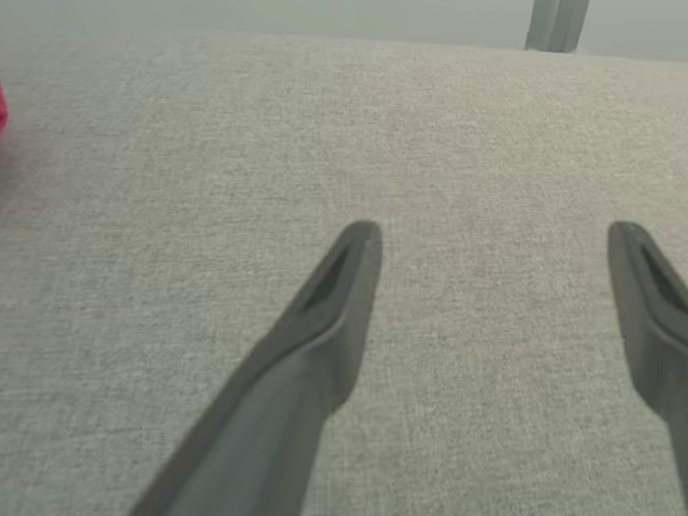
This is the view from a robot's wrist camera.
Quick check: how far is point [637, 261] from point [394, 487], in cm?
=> I get 10.4 centimetres.
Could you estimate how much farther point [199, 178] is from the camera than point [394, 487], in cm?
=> 9.2 centimetres farther.
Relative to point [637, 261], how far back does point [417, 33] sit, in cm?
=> My estimate is 60.0 centimetres.
